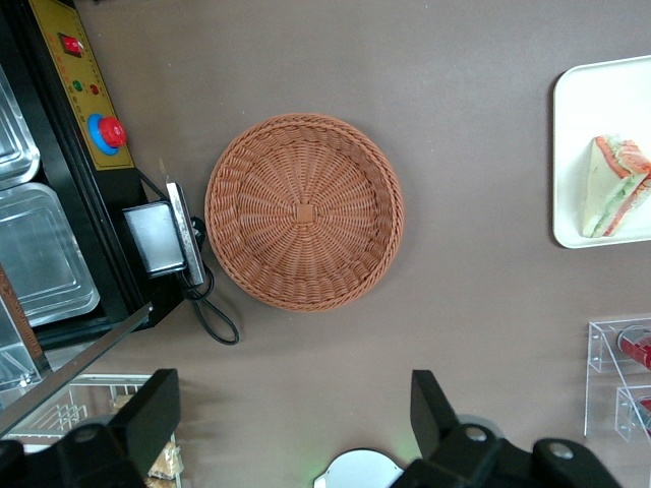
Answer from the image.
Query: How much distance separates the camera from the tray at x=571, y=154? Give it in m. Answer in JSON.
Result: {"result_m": 0.58}
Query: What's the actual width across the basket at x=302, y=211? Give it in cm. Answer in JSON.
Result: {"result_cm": 29}
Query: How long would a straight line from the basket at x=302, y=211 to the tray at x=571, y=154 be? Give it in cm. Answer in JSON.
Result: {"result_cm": 41}
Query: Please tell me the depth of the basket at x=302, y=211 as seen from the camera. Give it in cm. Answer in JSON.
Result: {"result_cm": 61}
